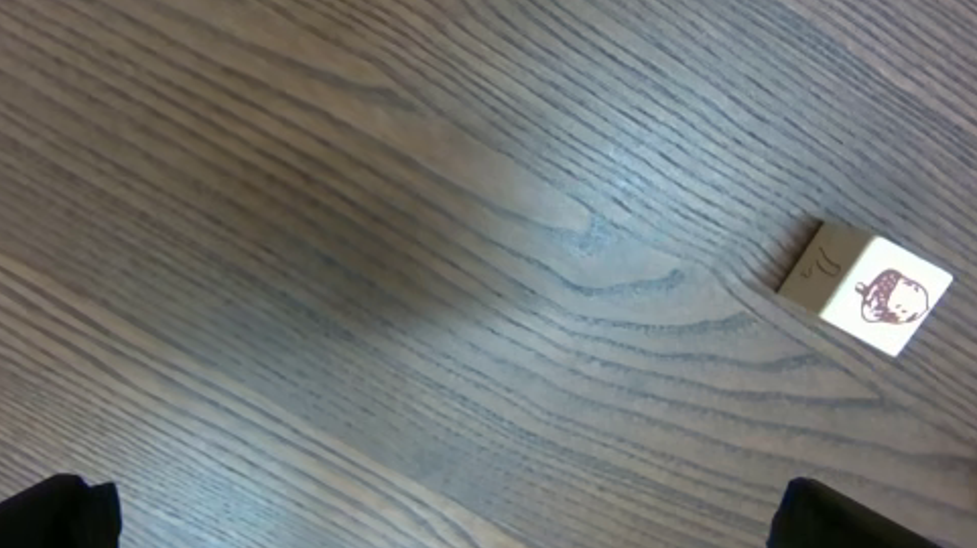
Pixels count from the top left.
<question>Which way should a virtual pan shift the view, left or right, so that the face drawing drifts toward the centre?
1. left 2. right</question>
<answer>2</answer>
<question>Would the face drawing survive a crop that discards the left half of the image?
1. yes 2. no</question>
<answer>1</answer>
